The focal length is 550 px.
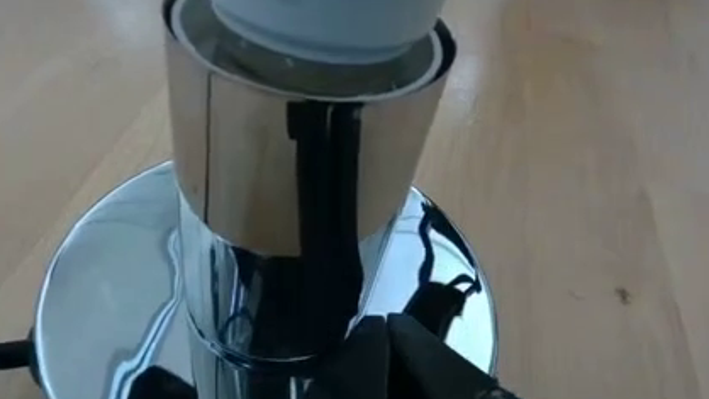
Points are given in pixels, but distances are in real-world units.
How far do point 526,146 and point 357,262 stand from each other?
0.493 ft

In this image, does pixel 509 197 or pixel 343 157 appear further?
pixel 509 197

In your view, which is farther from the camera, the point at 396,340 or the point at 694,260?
the point at 694,260

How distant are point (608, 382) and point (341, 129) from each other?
0.12m

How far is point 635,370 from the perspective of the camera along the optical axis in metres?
0.16

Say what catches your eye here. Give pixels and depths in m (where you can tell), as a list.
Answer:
- chrome socket [295,157]: 0.074 m
- round mirror-like base plate [94,309]

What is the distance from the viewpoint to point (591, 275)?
0.591 feet

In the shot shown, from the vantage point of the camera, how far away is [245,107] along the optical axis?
0.07 metres

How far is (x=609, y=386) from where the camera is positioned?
0.503 ft

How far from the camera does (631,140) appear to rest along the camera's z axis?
0.768 feet

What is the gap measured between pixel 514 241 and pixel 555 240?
0.01 meters

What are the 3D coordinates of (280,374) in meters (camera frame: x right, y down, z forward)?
(-0.014, 0.033, 0.101)

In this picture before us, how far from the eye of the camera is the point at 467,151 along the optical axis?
0.703 ft

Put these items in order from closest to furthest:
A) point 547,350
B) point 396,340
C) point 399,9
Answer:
point 399,9 → point 396,340 → point 547,350

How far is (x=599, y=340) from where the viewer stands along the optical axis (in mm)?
163

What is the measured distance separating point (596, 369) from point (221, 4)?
0.14 meters

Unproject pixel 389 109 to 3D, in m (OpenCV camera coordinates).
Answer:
(0.004, -0.012, 0.073)

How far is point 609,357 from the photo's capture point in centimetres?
16.0
